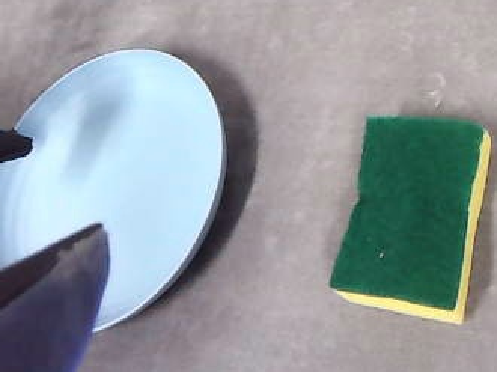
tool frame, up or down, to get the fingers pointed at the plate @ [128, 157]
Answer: down
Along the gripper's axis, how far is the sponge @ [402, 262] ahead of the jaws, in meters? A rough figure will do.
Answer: 0.18 meters
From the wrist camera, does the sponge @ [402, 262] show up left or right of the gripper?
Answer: right
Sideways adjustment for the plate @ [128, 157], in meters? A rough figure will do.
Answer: 0.16 meters to the left
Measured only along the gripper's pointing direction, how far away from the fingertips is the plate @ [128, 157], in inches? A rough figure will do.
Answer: 13 inches
